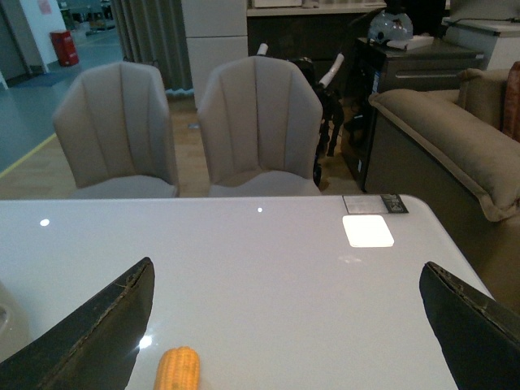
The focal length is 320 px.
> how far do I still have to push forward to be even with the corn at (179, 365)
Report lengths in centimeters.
15.1
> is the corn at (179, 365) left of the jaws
Yes.
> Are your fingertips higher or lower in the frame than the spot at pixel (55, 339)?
Higher.
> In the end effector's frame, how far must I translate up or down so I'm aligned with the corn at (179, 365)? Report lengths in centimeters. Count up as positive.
-28.6
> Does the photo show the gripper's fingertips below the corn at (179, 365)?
No.
